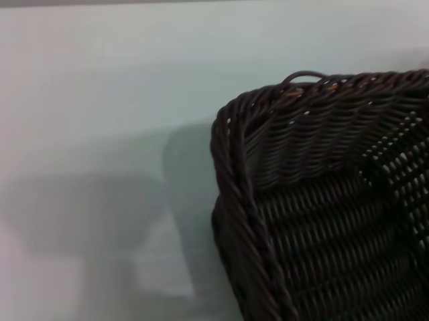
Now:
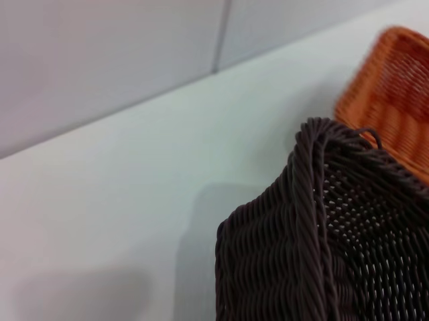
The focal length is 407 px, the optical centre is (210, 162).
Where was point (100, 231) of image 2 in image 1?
[143, 131]
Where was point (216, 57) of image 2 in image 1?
out of view
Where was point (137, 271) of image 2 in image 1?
[172, 189]
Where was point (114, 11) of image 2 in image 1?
out of view
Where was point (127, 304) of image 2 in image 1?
[151, 220]
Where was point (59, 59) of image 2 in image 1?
out of view
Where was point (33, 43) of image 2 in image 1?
out of view
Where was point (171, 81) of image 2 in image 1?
out of view
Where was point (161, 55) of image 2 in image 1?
out of view
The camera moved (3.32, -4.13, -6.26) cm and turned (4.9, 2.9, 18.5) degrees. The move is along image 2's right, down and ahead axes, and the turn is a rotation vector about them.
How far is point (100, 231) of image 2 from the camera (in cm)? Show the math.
In image 1: (143, 131)
Lens distortion: small
Without the rotation = (143, 131) rotated by (-4.9, -2.9, -18.5) degrees = (121, 192)
Disparity in y = 192 − 231 = -39 px
Pixels from centre = 192 − 162 = 30 px
Depth = (focal length × move down − pixels from centre × move ahead) ÷ disparity = (407 × (-4.13) − 30 × (-6.26)) ÷ (-39) = (-1680.91 − (-187.8)) ÷ (-39) = -1493.11 ÷ (-39) = 38.3 cm
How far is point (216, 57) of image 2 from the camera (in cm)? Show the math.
In image 1: out of view, so can't triangulate
Depth by eye ≈ 49.6 cm
